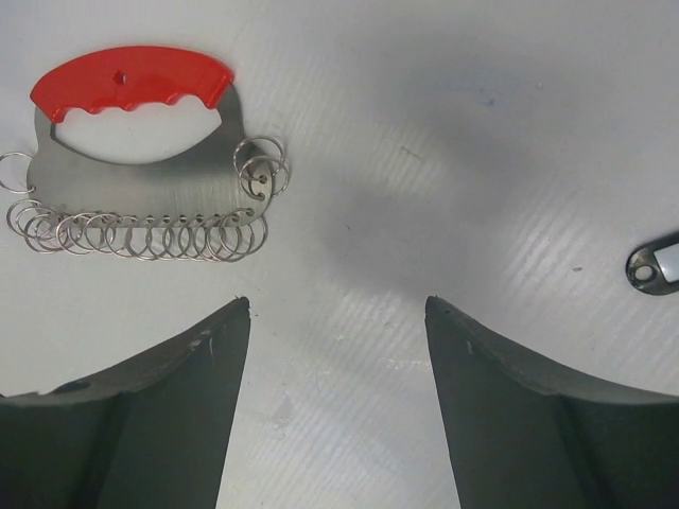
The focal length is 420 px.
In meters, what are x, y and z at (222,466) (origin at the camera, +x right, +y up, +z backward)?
(-0.033, -0.058, -0.116)

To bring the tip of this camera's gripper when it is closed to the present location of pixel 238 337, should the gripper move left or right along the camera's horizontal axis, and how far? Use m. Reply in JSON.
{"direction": "left", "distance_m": 0.031}

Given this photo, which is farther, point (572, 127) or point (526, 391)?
point (572, 127)

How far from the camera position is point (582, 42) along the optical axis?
154mm

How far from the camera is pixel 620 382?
0.176m

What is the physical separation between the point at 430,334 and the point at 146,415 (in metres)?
0.100

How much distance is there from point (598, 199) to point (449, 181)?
0.059m

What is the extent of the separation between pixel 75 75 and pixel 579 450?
25.5cm

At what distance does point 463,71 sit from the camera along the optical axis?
16.7 cm

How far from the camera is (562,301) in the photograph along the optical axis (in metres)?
0.175

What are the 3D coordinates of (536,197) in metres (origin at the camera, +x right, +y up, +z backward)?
(0.080, 0.026, -0.169)

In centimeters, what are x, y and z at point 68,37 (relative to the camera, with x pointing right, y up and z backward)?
(-13.9, 11.4, -21.0)

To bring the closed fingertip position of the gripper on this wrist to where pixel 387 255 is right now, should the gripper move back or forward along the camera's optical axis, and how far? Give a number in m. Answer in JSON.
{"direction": "forward", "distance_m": 0.041}

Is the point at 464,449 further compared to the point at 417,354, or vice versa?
the point at 417,354

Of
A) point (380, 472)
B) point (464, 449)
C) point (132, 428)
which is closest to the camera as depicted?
point (132, 428)

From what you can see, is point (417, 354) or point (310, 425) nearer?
point (417, 354)

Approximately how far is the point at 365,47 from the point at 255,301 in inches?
5.13

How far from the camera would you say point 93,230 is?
231mm

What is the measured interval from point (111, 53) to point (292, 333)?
16.4 cm

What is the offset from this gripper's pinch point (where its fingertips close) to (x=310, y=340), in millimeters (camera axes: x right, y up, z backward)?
(-14, -23, -61)

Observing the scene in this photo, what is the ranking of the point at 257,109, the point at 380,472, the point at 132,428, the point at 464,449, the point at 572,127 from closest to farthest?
the point at 132,428, the point at 464,449, the point at 572,127, the point at 257,109, the point at 380,472

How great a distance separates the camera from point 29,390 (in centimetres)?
27.4

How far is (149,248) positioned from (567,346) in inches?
8.34

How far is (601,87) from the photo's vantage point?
15.6 cm

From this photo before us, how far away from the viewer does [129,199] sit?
0.723ft

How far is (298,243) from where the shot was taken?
20.1cm

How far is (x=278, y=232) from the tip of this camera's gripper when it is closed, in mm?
68
